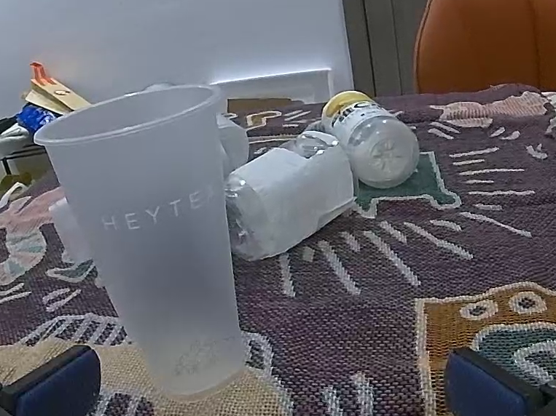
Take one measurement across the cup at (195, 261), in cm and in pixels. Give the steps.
True size ~ 16.0 cm
Endpoints: (119, 98), (243, 363)
Apparent size = sqrt((243 - 119)**2 + (363 - 98)**2) = 293 px
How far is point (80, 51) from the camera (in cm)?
205.9
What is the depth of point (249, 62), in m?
1.981
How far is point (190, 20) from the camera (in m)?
1.938
